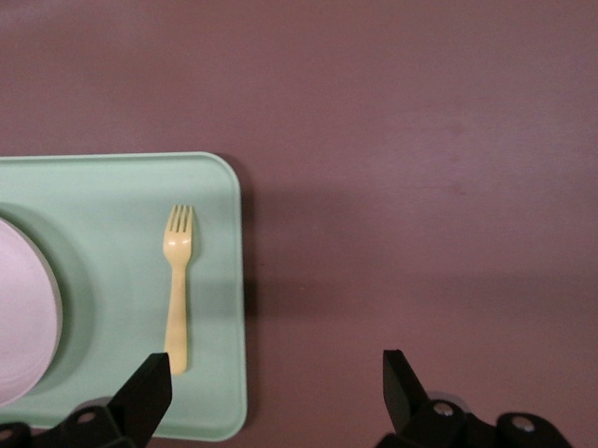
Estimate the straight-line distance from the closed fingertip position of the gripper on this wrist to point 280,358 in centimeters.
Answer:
17.4

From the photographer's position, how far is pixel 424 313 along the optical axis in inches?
11.99

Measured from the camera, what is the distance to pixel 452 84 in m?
0.279

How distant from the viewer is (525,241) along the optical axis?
0.941ft

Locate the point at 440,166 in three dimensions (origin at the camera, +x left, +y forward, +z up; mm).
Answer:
(-111, 288, 47)

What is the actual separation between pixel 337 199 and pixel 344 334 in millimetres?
118

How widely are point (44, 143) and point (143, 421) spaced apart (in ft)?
1.015

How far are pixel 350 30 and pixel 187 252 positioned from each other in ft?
0.750

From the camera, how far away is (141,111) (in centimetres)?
31.3

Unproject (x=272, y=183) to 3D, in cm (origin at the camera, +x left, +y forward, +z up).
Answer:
(2.5, 30.7, 3.6)

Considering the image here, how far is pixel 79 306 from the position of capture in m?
0.344

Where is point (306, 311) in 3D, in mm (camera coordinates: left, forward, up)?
(-4, 318, -75)

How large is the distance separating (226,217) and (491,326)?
0.794ft

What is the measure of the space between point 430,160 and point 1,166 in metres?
0.387

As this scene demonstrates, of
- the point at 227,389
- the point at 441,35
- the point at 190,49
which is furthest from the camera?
the point at 227,389

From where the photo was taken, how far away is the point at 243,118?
11.92 inches

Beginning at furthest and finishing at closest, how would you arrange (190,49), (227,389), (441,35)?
(227,389) → (190,49) → (441,35)

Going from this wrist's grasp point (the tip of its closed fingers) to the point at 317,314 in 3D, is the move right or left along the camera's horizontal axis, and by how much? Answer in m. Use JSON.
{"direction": "right", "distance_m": 0.025}

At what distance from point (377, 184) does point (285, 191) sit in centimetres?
7.6

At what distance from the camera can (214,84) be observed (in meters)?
0.302

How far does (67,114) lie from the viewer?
322 millimetres

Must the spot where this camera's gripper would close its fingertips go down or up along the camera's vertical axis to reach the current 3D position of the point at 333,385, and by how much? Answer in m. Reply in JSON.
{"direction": "down", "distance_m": 0.084}

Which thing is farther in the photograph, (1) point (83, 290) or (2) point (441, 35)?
(1) point (83, 290)

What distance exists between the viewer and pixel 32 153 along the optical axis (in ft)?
1.087

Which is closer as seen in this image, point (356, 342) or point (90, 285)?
point (356, 342)

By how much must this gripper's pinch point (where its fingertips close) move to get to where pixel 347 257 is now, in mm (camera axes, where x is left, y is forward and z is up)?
(-49, 143, 33)
